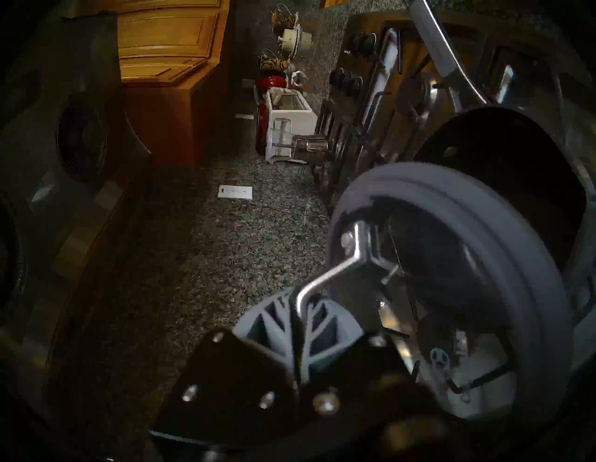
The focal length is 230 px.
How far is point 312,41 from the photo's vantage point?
3.282 ft

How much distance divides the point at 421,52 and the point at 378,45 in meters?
0.14

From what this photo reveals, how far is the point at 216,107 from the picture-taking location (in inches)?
46.09

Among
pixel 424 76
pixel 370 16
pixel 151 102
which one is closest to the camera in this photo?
pixel 424 76

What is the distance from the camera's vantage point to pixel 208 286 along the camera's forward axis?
1.613 ft

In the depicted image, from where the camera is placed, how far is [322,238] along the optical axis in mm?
673

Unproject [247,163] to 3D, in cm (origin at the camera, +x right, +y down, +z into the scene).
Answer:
(-20.4, -28.2, 91.7)

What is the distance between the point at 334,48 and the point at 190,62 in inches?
27.93

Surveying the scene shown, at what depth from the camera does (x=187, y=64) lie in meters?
0.91

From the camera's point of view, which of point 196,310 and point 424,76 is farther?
point 196,310

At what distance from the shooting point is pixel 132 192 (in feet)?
2.04

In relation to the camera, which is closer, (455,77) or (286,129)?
(455,77)

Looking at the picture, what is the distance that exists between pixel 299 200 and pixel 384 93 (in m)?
0.45

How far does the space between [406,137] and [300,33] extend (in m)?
1.47

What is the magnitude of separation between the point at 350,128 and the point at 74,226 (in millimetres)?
685

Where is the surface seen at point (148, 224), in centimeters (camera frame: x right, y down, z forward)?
(-40.9, -2.0, 58.6)

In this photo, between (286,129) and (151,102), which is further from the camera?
(286,129)

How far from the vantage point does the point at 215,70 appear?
1.06m

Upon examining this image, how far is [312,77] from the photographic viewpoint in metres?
0.99

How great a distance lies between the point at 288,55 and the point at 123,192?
5.024 ft

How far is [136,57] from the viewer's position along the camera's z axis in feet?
3.37

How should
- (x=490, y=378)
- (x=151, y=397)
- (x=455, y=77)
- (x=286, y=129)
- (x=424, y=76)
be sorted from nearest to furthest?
(x=455, y=77)
(x=490, y=378)
(x=424, y=76)
(x=151, y=397)
(x=286, y=129)

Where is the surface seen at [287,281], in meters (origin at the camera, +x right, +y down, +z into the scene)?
(-0.023, 0.119, 0.538)
